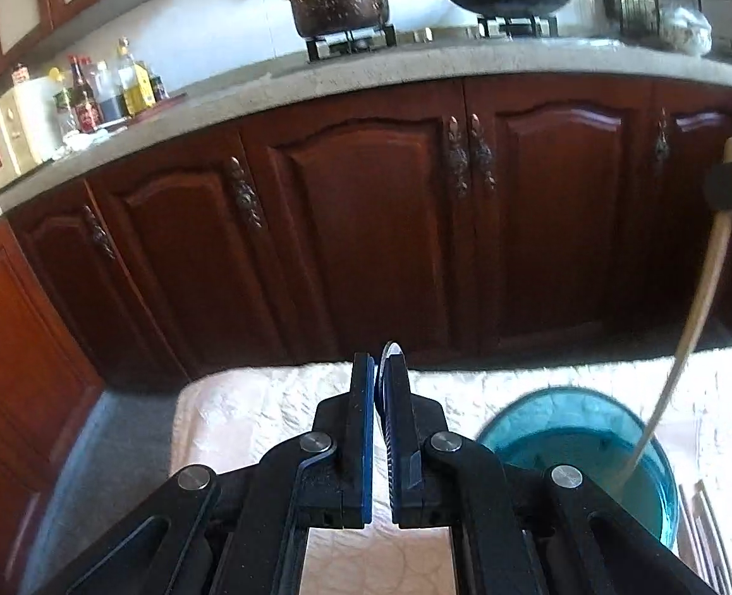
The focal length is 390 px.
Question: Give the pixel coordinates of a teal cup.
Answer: (576, 446)

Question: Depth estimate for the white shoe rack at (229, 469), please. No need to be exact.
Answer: Not found

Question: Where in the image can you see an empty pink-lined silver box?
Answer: Empty pink-lined silver box not visible

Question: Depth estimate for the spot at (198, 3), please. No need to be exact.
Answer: 87 cm

